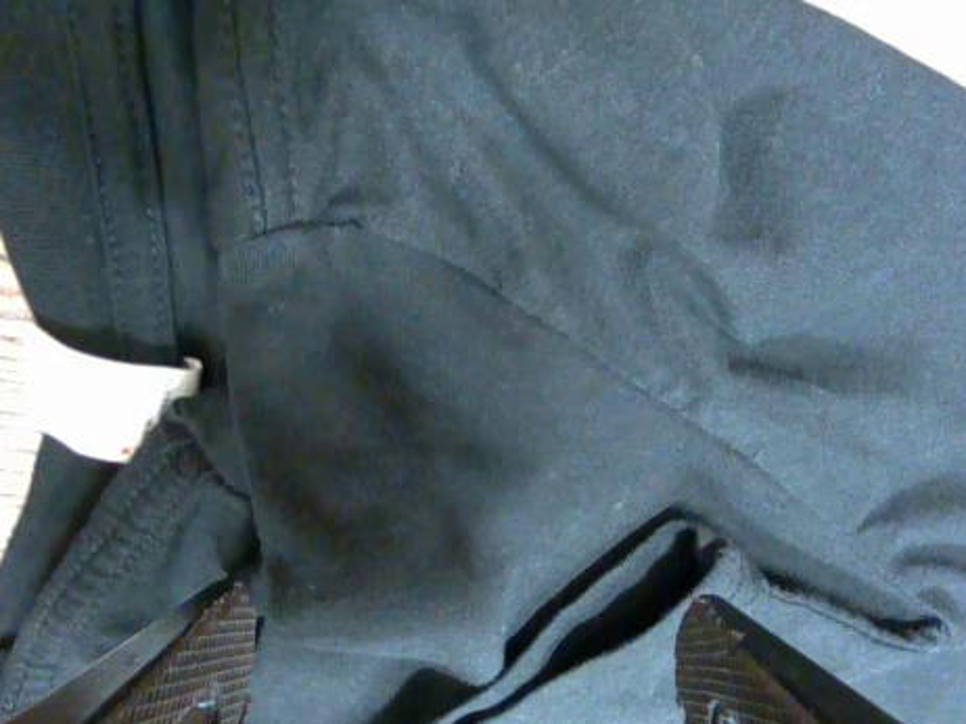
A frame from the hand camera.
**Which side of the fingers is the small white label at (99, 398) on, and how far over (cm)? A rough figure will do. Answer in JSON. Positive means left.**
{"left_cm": 8}

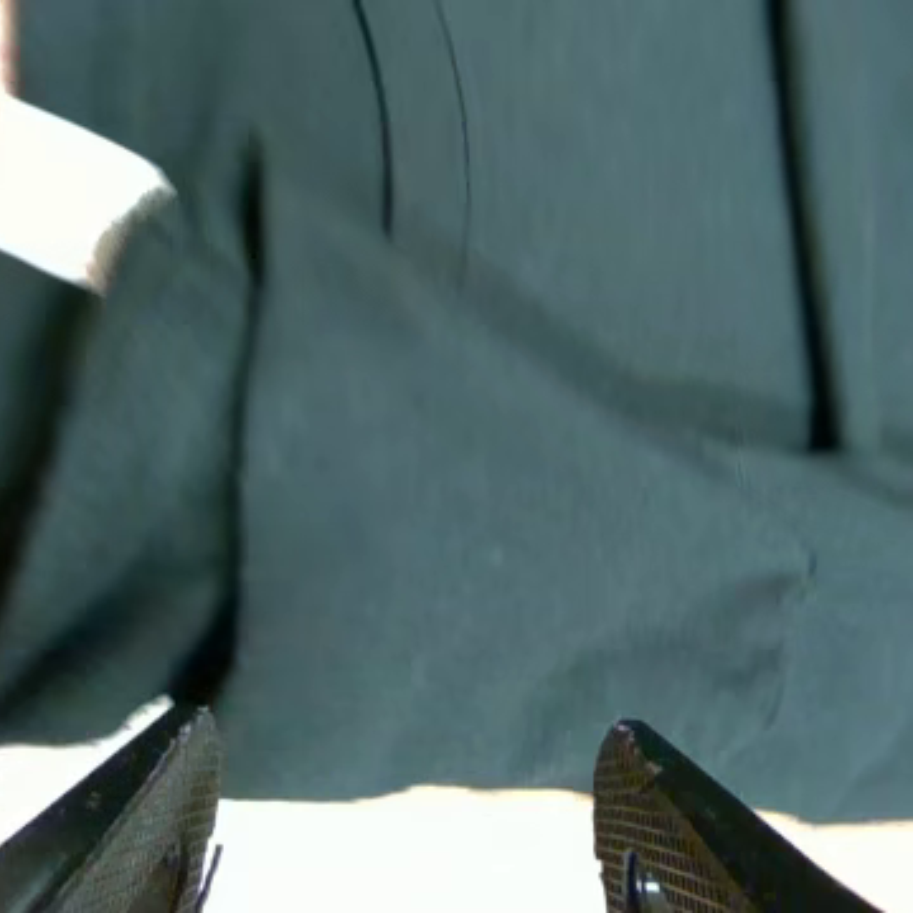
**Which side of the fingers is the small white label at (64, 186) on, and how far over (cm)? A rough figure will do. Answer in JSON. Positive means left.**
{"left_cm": 7}

